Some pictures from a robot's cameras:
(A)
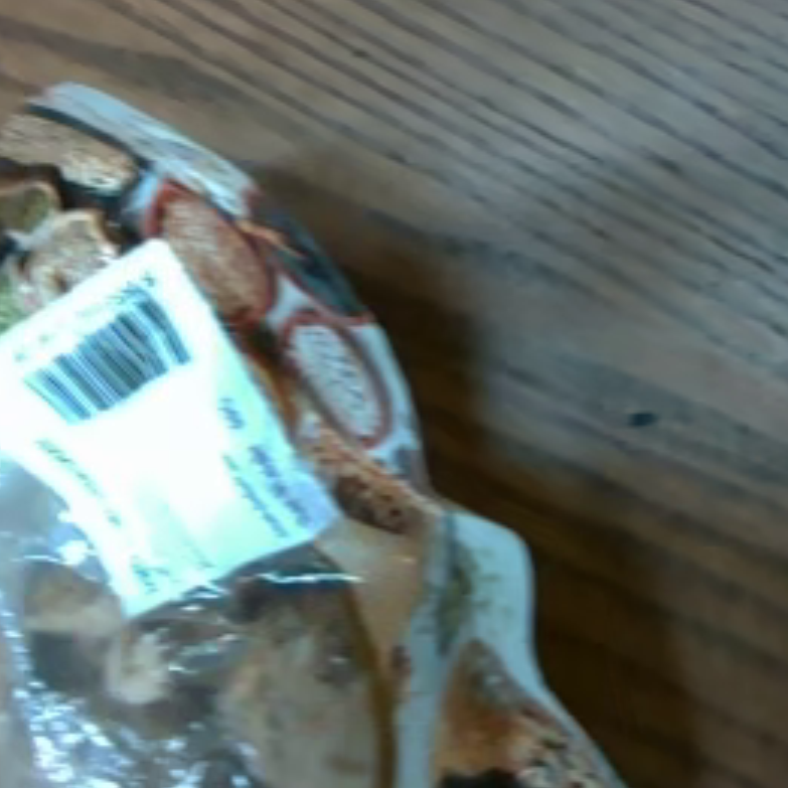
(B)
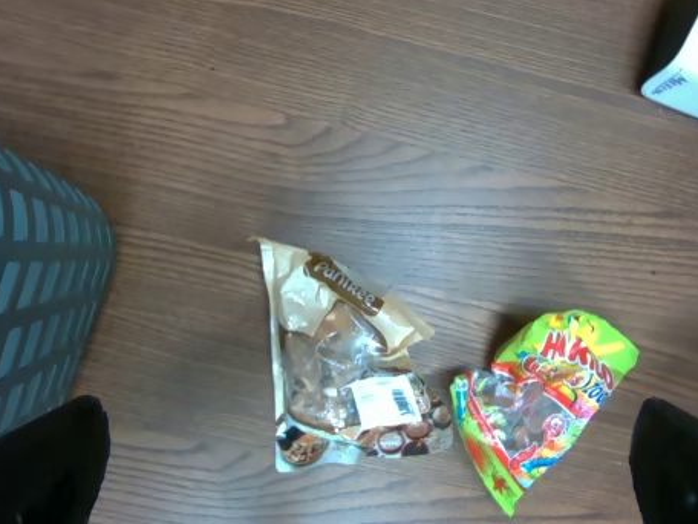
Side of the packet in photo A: left.
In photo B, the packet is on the right.
